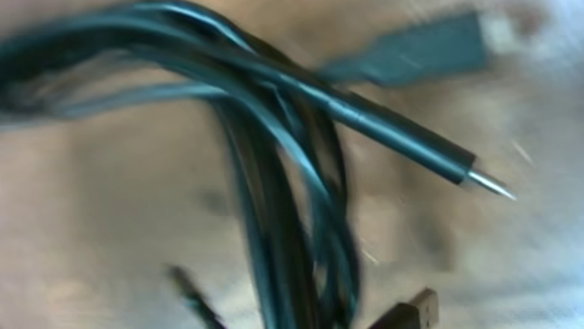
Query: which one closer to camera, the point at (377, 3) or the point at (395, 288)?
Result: the point at (377, 3)
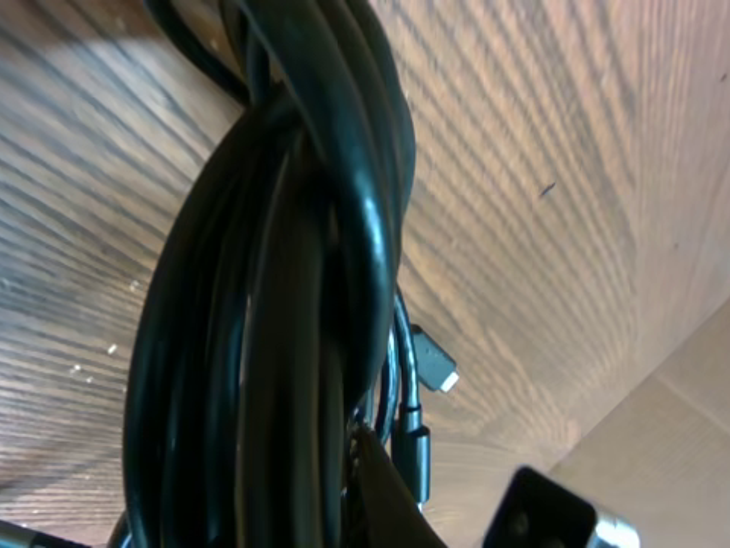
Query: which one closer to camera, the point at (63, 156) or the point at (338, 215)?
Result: the point at (338, 215)
